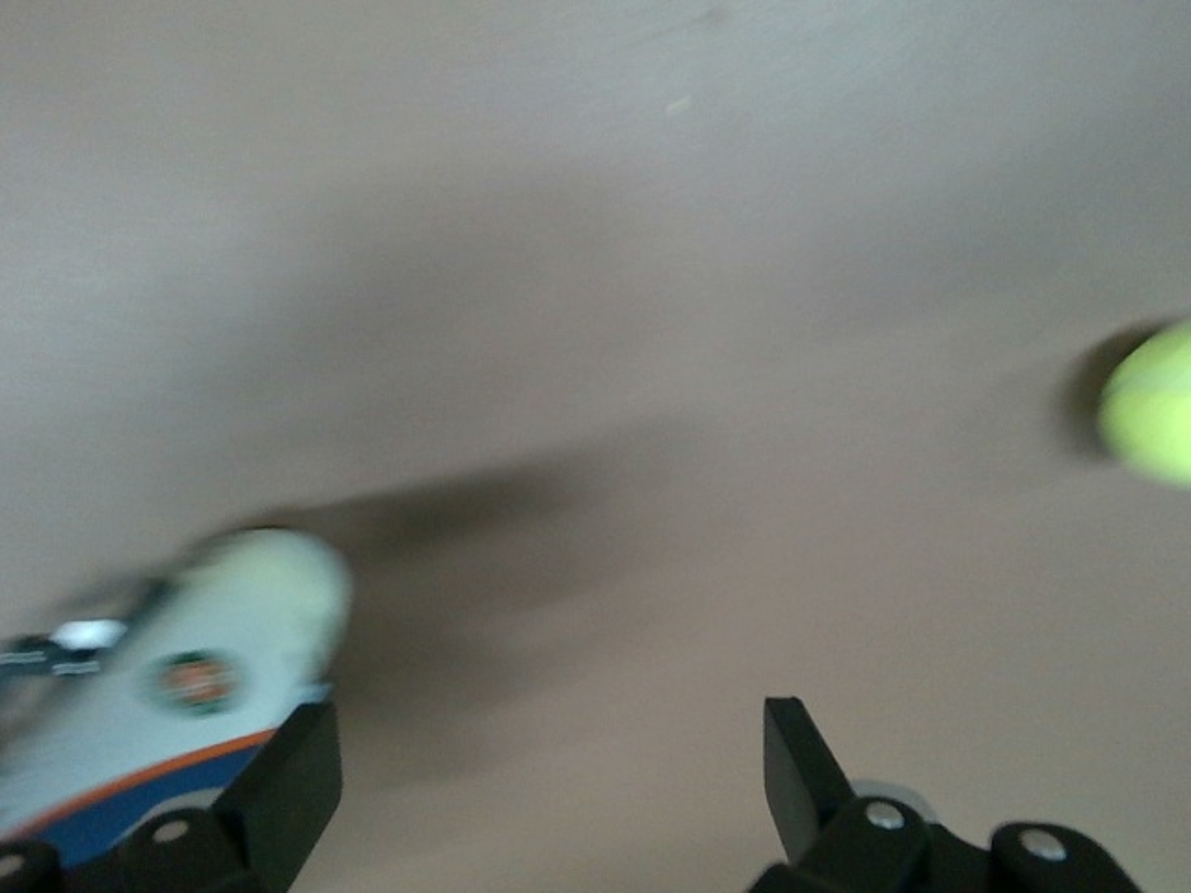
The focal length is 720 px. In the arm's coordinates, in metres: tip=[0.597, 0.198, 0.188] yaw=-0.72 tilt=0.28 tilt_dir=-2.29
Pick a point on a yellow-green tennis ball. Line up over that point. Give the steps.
Yellow-green tennis ball: pixel (1147, 391)
Going straight down, the gripper lands at: (571, 424)
Error right in the picture ~ 0.242 m
Error up in the picture ~ 0.024 m
Picture right, in the arm's axes = (cos(yaw), sin(yaw)) = (cos(-0.72), sin(-0.72)) = (0.752, -0.659)
Picture up, in the arm's axes = (-sin(yaw), cos(yaw)) = (0.659, 0.752)
Move = error right * picture right + error up * picture up = 0.242 * (0.752, -0.659) + 0.024 * (0.659, 0.752) = (0.198, -0.141) m
Goal = tip + move = (0.597, 0.198) + (0.198, -0.141) = (0.795, 0.057) m
Length of the move = sqrt(0.198**2 + (-0.141)**2) = 0.243 m
Lined up before the move (within 0.02 m)? 0.243 >= 0.02, so no
